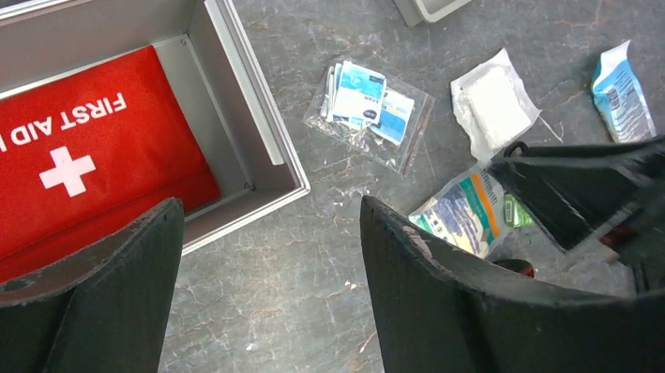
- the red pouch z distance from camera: 289 millimeters
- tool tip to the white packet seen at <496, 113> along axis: 231 millimeters
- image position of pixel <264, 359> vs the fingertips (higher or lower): lower
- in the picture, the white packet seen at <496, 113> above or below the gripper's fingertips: above
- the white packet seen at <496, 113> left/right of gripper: right
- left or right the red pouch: left
